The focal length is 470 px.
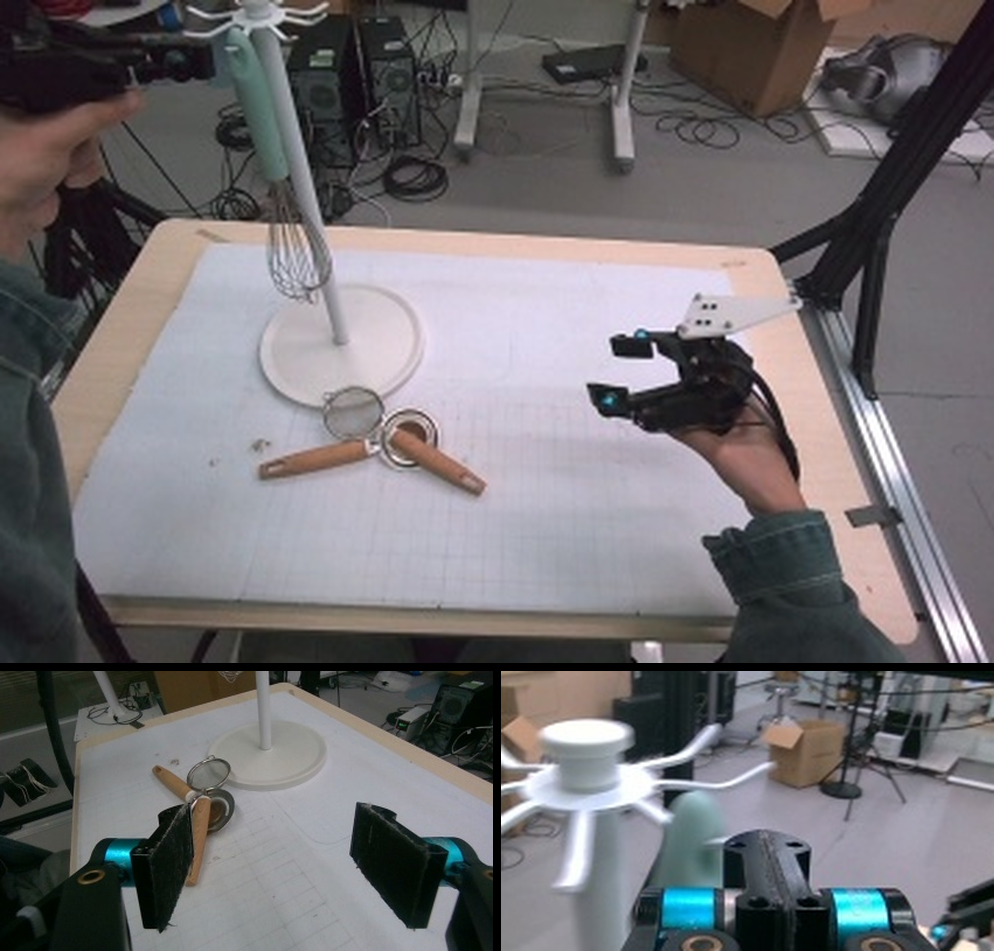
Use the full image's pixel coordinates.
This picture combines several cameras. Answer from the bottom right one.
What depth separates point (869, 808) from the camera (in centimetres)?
289.5

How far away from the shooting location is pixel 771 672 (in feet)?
15.432

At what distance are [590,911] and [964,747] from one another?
4595 mm

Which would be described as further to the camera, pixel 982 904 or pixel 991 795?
pixel 991 795

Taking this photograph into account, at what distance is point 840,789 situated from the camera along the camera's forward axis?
3086 millimetres

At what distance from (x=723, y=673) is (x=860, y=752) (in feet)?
4.916

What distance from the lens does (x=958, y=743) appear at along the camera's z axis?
4.393m

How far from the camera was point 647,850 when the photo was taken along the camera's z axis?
2224 millimetres

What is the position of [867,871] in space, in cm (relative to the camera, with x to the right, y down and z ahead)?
(54.4, 28.2, 218.5)

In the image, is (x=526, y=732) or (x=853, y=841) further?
(x=853, y=841)

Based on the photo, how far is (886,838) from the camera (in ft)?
8.297

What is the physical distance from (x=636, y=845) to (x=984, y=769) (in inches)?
112.52

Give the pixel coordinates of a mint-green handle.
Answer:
(691,843)

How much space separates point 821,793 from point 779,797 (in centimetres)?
29.2

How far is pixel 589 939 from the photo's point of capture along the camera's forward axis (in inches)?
6.27

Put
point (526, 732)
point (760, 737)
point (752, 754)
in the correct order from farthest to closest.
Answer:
point (760, 737) > point (752, 754) > point (526, 732)

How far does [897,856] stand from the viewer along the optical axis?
7.754ft

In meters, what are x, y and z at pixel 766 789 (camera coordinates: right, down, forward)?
(0.120, -0.135, 3.071)
